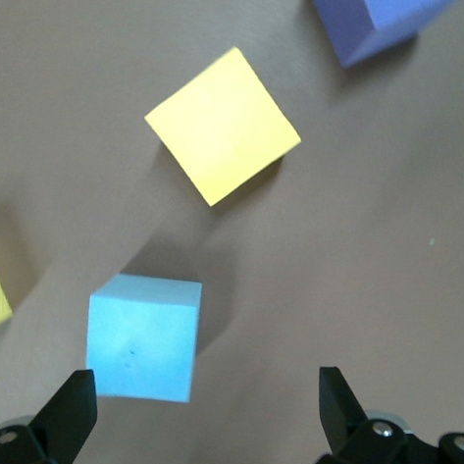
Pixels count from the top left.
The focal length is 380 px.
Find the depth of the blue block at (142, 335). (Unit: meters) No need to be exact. 0.22 m
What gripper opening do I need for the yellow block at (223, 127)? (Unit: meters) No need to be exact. 0.06 m
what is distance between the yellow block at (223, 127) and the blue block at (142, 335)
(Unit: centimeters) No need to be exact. 12 cm
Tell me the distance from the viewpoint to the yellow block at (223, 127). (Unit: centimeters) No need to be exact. 20 cm
